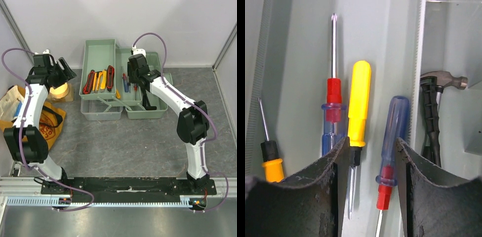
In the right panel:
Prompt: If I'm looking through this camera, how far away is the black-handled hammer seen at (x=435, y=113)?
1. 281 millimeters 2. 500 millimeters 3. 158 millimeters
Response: 1.

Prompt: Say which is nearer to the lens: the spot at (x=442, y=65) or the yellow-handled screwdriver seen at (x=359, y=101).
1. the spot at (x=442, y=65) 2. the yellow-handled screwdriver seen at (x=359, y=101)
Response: 2.

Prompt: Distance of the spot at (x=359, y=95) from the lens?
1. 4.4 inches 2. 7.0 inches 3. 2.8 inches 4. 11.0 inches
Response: 2.

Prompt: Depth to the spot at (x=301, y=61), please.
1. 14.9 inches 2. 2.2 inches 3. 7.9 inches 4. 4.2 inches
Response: 3.

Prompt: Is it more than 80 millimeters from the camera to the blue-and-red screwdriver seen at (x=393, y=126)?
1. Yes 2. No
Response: 1.

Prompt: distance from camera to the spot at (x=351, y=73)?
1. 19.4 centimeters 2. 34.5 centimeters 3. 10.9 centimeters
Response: 1.

